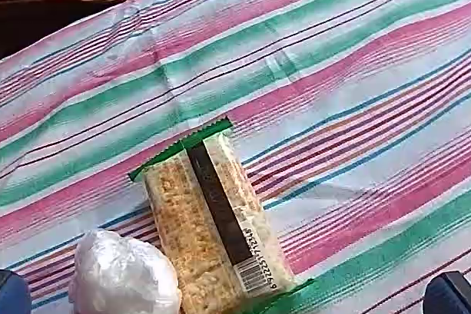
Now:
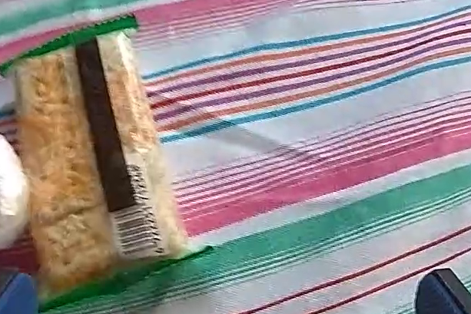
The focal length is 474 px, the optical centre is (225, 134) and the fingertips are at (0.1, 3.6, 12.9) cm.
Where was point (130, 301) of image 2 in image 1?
out of view
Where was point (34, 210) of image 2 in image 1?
[177, 275]
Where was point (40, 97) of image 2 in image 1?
[167, 192]
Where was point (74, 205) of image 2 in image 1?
[206, 265]
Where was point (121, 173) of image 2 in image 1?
[237, 236]
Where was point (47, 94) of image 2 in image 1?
[172, 189]
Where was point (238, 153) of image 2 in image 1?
[325, 205]
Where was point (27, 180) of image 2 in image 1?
[169, 254]
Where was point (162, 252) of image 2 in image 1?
[275, 287]
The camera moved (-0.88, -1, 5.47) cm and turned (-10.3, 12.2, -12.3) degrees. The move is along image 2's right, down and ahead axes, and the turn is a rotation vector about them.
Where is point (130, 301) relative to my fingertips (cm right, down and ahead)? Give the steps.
Match in image 1: out of view, so can't triangulate
Depth ≈ 15.1 cm
Right of the camera ≈ -3.2 cm
Down from the camera ≈ 5.6 cm
From the fingertips = (right, down, depth) - fingertips = (-3.2, 5.6, 15.1) - (0.1, 3.6, 12.9) = (-3.3, 2.0, 2.2) cm
Between the fingers? no
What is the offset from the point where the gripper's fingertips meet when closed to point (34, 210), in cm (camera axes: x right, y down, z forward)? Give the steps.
Match in image 1: (177, 275)
Lens distortion: large, but it has little effect on this depth
Corrected for the turn = (177, 275) rotated by (10.3, -12.2, 12.3) degrees = (54, 167)
Parallax in y = 167 - 210 = -43 px
Pixels from centre = 167 - 134 = 33 px
Depth = (focal length * move down - pixels from centre * move ahead) / parallax = (474 * (-1) - 33 * 5.47) / (-43) = (-474 - 180.51) / (-43) = -654.51 / (-43) = 15.2 cm
Right of the camera ≈ -6.6 cm
Down from the camera ≈ 2.6 cm
From the fingertips = (right, down, depth) - fingertips = (-6.6, 2.6, 15.2) - (0.1, 3.6, 12.9) = (-6.7, -1.0, 2.3) cm
Between the fingers? no
